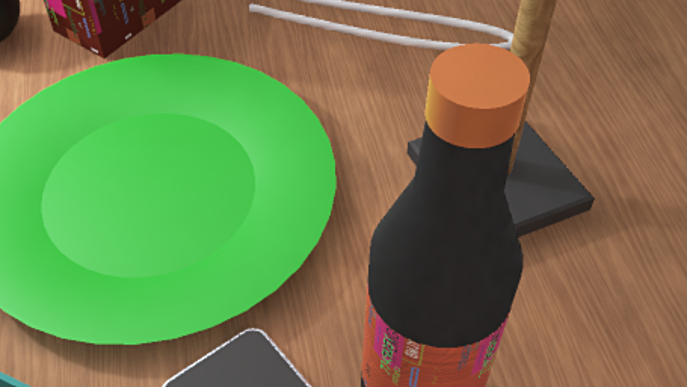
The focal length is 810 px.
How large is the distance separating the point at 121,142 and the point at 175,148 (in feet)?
0.130

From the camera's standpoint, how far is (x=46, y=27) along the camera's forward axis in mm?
640

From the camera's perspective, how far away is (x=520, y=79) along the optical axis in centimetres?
25.6

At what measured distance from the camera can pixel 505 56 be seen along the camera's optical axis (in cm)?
26.3

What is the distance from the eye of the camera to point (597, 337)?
46.3 cm

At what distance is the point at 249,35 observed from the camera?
0.633 m

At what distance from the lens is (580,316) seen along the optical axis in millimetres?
472

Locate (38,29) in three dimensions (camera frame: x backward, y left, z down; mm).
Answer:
(-639, 248, -134)

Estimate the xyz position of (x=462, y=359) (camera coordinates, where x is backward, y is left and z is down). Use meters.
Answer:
(-0.335, -0.048, 0.068)

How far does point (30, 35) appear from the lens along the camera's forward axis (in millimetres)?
634

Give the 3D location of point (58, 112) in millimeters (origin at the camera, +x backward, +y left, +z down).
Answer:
(-560, 204, -58)

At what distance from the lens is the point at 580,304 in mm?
477

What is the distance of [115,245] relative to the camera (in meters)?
0.494
